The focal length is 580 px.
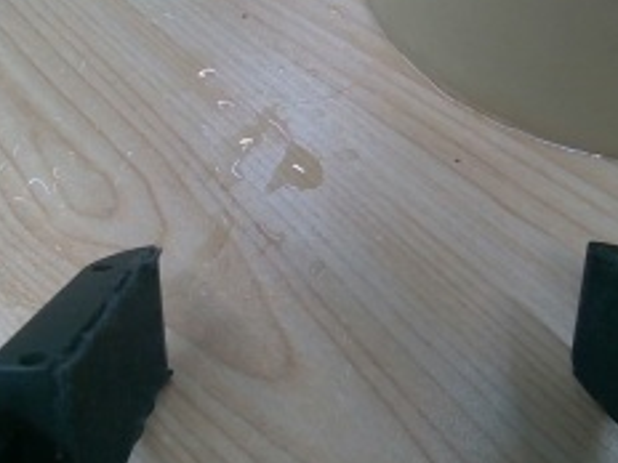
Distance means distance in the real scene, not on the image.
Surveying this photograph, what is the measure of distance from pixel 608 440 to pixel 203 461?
6.8 centimetres

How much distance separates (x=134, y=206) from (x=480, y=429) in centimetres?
7.9

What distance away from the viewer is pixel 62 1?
0.502 ft

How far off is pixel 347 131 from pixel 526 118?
3.9 centimetres

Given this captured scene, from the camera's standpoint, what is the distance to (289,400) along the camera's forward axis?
0.100m

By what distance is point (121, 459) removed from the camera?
72 millimetres

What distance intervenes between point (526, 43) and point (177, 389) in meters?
0.093

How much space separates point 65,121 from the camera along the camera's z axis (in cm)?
13.2

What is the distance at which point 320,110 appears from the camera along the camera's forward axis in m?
0.133

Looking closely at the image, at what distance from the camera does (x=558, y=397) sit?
9.9 centimetres

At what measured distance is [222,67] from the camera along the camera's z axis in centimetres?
14.0

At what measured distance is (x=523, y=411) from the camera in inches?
3.86

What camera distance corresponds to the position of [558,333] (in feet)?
0.344

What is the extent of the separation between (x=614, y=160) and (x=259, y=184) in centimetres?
7.7

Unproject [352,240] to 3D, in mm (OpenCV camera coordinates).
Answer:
(9, 2, 115)

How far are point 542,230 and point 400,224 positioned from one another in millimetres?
29

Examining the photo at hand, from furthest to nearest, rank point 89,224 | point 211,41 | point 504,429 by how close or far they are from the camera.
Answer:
point 211,41
point 89,224
point 504,429

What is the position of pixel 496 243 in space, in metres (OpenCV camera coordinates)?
(0.037, 0.002, 0.115)

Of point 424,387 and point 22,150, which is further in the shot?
point 22,150

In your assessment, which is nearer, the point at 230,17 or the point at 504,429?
the point at 504,429

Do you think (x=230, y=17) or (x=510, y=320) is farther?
(x=230, y=17)

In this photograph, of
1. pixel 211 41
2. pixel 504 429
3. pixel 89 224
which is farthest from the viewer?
pixel 211 41

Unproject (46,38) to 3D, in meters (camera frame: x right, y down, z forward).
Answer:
(-0.066, -0.049, 0.146)
